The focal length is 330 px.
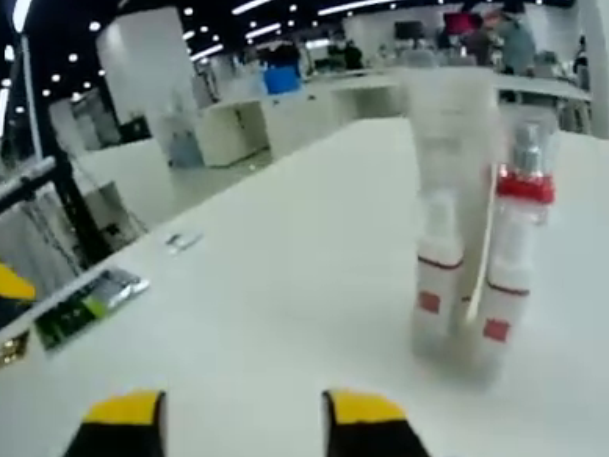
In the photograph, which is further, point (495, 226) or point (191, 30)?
point (191, 30)

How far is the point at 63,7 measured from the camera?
243.0cm

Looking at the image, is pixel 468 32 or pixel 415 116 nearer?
pixel 415 116

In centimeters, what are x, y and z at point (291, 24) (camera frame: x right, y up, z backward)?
(-6.0, 350.1, -484.5)

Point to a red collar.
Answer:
[526,188]

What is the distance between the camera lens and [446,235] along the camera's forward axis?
0.570ft

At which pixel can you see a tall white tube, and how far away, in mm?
(450, 172), 182 mm

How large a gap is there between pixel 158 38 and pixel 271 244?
4.637 metres

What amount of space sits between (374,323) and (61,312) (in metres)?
0.381

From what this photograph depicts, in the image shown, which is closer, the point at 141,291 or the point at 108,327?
the point at 108,327

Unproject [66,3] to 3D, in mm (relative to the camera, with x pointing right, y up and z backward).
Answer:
(-2600, 2780, -2403)

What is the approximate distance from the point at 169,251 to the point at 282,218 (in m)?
0.170

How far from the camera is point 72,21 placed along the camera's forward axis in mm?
2859

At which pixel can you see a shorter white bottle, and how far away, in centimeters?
(436, 276), 18.3 centimeters

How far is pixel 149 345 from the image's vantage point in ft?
0.883

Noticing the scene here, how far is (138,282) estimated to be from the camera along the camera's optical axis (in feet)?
1.223

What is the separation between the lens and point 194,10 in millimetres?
4227

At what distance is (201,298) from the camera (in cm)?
32.7

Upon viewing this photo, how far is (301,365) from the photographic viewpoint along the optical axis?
9.06 inches

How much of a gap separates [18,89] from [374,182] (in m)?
0.674
